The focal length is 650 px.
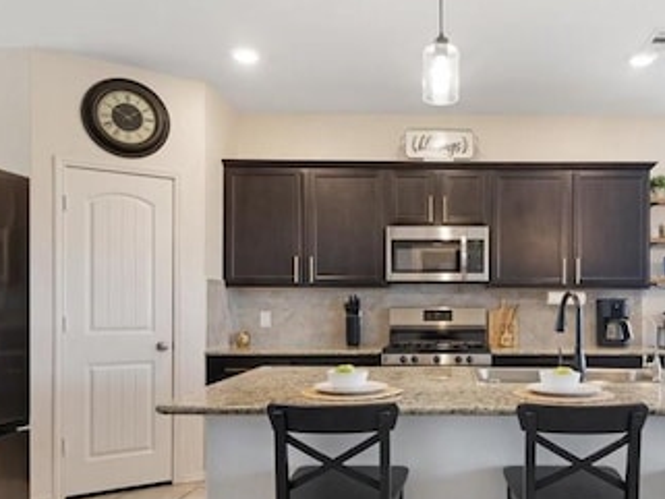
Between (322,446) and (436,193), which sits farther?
(436,193)

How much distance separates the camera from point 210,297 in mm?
4791

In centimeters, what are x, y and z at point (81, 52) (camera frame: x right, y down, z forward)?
(-144, -115, 427)

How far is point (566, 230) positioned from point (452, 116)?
1268mm

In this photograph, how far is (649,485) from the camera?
2.13 metres

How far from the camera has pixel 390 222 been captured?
4798mm

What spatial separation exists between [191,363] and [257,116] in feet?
6.60

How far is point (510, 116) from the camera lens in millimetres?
5052

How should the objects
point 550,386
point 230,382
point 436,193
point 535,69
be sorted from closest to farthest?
point 550,386, point 230,382, point 535,69, point 436,193

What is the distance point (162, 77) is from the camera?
15.0ft

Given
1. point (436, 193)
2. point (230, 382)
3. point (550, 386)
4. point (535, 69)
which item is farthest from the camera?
point (436, 193)

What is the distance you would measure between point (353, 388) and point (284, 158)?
11.0ft

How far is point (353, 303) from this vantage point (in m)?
4.86

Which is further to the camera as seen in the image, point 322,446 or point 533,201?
point 533,201

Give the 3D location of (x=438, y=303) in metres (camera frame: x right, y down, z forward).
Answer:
(0.83, 0.42, 4.98)

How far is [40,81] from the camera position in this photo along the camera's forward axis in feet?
13.9

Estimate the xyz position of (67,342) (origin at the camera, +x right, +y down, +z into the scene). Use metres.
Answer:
(-1.54, 0.57, 4.16)

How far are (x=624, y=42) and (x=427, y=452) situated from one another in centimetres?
263

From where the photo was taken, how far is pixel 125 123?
4.42m

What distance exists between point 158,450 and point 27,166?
74.4 inches

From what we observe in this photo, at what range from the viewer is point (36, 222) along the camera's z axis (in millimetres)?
4158

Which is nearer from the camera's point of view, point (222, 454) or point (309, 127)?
point (222, 454)

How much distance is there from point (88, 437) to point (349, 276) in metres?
1.97
